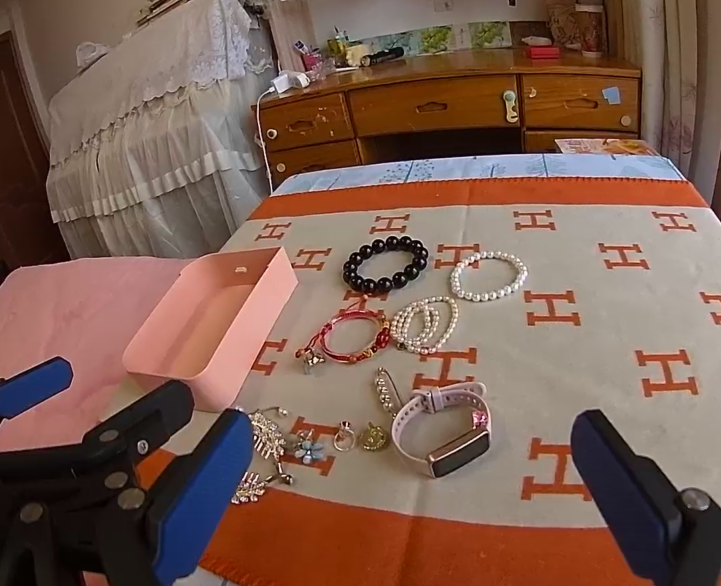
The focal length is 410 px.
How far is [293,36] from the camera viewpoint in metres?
1.334

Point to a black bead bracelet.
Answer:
(385, 263)

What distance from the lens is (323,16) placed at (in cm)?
140.0

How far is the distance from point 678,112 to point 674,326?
2.879 feet

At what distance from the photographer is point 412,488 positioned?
0.235m

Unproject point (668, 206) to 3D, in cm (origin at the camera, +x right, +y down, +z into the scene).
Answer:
(37.1, -10.9, 38.4)

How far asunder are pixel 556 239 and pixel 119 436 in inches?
16.26

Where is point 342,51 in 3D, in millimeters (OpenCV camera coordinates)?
(-98, -944, 1399)

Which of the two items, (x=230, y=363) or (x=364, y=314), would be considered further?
(x=364, y=314)

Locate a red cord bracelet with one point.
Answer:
(352,340)

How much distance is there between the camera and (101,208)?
5.206 feet

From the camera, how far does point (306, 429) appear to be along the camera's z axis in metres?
0.294

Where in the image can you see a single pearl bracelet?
(488, 273)

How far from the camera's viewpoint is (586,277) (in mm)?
335

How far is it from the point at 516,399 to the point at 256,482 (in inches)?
7.69

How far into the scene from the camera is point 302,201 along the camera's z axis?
616 millimetres

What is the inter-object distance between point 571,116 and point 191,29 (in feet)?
4.371

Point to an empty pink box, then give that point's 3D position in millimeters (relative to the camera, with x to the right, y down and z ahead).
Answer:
[212, 320], at (-166, 30, 433)

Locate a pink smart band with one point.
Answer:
[444,429]

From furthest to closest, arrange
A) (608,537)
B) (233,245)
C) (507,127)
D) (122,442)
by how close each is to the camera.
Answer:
(507,127) > (233,245) > (608,537) > (122,442)

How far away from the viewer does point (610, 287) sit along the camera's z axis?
317mm

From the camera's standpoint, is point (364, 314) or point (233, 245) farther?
point (233, 245)
